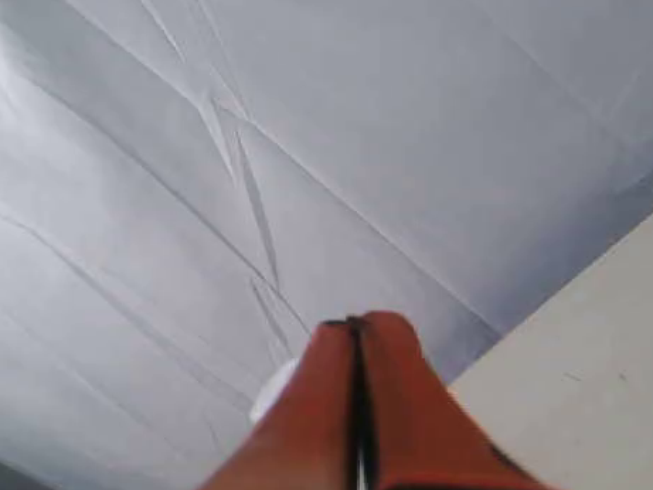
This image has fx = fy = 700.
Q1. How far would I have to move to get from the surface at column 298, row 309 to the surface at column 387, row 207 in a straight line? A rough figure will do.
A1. 7 inches

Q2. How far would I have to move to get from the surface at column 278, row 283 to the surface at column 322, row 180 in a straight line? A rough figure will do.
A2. 6 inches

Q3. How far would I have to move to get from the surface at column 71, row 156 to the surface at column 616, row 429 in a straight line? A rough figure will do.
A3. 24 inches

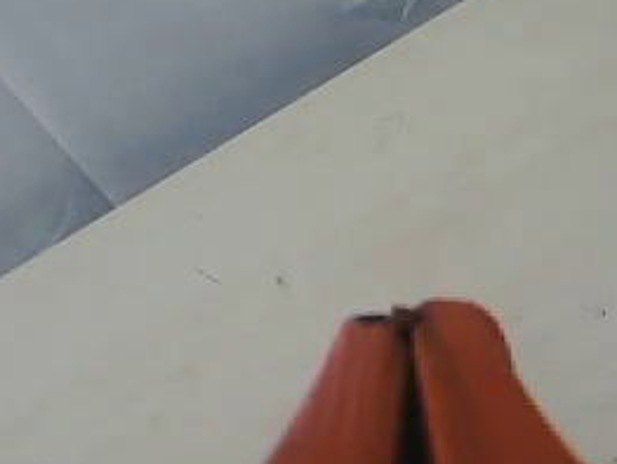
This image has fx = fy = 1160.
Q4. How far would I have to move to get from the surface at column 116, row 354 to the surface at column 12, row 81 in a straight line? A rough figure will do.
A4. 10 inches

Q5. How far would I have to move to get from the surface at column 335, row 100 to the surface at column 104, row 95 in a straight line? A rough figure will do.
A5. 7 inches

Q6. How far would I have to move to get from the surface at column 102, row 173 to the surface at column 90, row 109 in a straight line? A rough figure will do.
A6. 2 inches

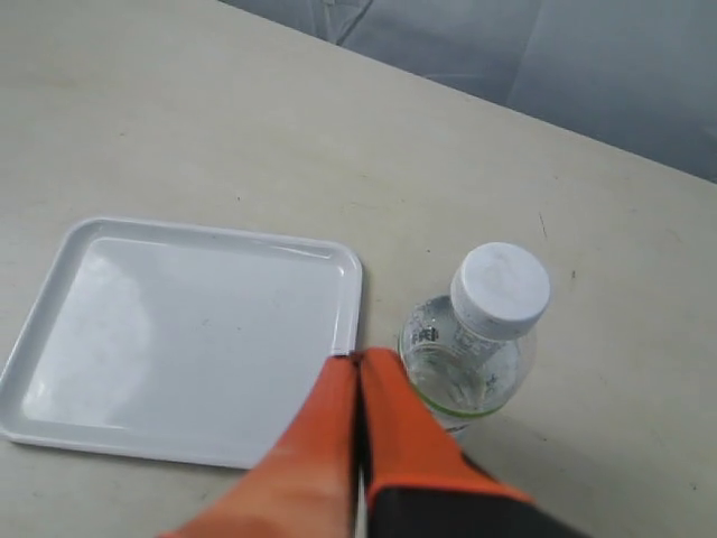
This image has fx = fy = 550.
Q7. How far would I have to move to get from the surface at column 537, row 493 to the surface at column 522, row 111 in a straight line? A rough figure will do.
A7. 18 inches

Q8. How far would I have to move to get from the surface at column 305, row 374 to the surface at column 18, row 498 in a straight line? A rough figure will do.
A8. 9 inches

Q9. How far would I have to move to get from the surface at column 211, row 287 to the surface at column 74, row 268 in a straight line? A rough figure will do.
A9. 5 inches

